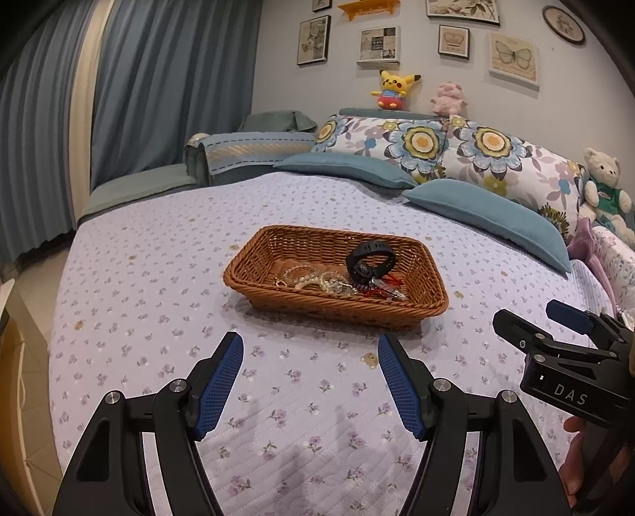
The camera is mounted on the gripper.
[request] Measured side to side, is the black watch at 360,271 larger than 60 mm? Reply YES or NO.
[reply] YES
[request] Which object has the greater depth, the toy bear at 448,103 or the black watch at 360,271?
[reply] Probably the toy bear.
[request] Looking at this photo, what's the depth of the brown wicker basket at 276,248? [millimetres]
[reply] Looks like 441 mm.
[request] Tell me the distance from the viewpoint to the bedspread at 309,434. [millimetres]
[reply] Roughly 184 mm from the viewpoint.
